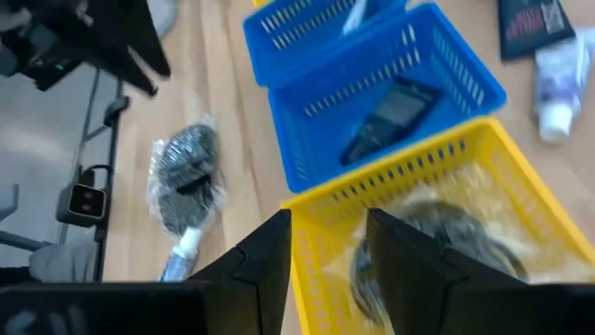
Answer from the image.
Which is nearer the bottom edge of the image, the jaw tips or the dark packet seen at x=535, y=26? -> the jaw tips
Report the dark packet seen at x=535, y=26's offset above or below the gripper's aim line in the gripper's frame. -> 78 millimetres up
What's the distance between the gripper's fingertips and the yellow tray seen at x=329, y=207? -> about 118 millimetres
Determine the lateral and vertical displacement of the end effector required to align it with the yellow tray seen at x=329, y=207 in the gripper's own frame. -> 12 millimetres right / 51 millimetres down
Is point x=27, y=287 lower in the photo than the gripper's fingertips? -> yes
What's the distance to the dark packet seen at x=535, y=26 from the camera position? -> about 233 millimetres
